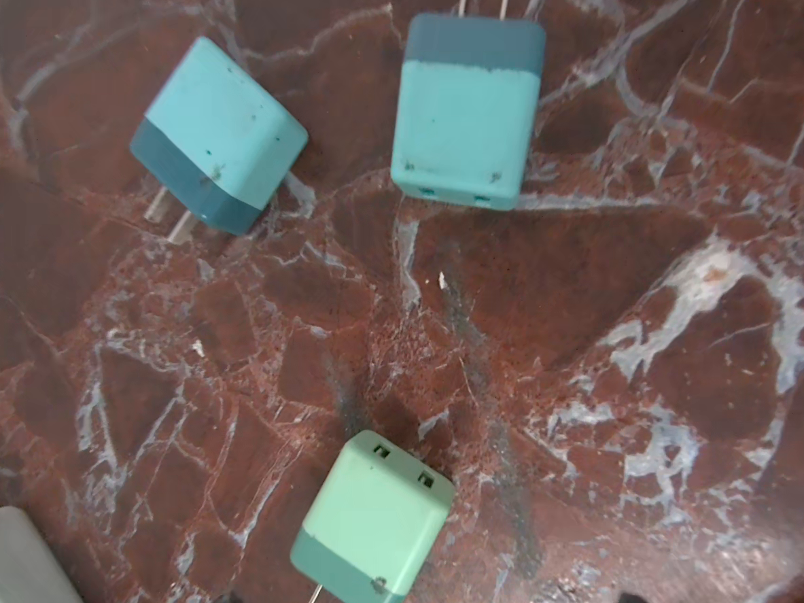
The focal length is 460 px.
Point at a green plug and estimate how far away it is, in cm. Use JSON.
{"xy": [372, 528], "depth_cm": 15.1}
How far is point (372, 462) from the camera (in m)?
0.15
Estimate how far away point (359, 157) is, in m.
0.17
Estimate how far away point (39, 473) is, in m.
0.21
